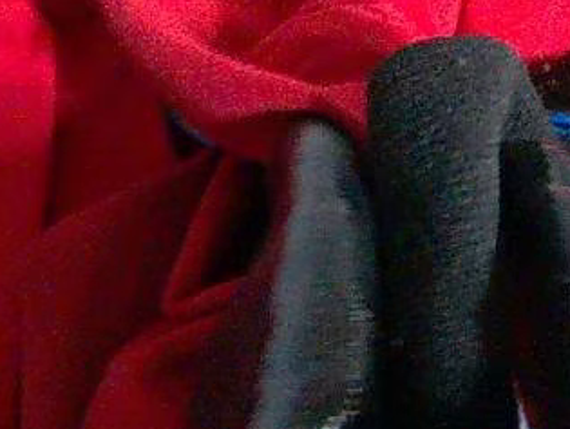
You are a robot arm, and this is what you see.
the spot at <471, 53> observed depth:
0.08 m
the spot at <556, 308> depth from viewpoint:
0.06 m
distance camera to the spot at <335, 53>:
0.11 m
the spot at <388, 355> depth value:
0.06 m
